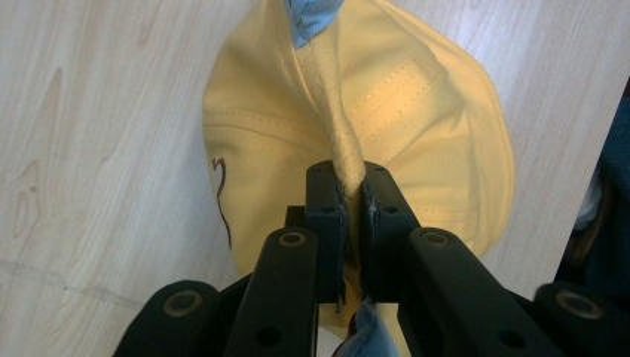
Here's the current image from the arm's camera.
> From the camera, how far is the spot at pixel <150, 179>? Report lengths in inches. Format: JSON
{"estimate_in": 9.6}
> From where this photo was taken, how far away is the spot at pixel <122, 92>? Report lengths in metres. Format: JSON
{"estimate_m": 0.240}
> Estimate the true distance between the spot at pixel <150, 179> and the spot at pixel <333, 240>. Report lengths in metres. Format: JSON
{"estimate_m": 0.206}
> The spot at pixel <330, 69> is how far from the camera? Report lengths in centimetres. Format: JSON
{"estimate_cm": 10.0}
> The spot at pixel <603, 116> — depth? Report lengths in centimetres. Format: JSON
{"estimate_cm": 23.8}
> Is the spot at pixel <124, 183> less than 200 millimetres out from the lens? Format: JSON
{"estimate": false}
